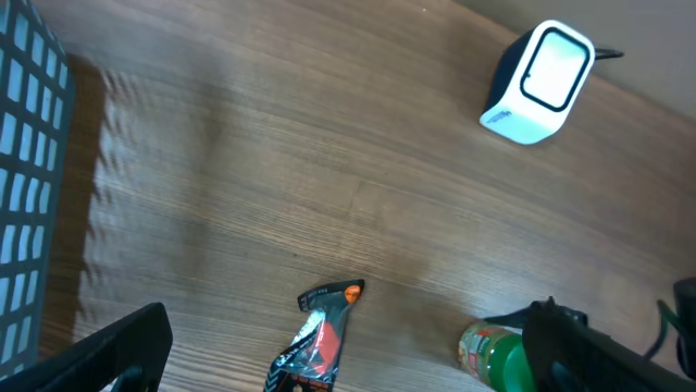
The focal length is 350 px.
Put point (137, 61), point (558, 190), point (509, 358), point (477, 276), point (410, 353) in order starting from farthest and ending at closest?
point (558, 190), point (477, 276), point (410, 353), point (137, 61), point (509, 358)

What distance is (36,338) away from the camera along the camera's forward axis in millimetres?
314

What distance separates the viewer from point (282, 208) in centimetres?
39.1

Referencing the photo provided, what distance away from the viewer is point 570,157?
1.661ft

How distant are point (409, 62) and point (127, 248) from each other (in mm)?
387

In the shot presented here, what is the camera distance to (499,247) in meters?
0.459

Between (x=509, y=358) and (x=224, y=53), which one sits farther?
(x=224, y=53)

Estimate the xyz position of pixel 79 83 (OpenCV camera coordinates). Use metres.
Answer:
(-0.271, -0.114, 0.351)

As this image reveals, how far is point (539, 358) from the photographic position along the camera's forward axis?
8.8cm

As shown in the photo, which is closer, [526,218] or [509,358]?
[509,358]

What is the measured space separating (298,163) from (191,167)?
0.114m

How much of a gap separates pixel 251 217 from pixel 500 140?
13.43 inches

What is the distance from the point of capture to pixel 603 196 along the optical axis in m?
0.515

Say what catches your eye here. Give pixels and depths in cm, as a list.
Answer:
- bottle (495, 351): 35.8 cm
- scanner (538, 80): 41.5 cm

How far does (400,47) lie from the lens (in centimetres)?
45.2

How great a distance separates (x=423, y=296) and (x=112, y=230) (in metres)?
0.344

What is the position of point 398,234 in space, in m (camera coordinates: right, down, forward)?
(0.060, 0.045, 0.424)

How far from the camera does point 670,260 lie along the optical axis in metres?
0.537
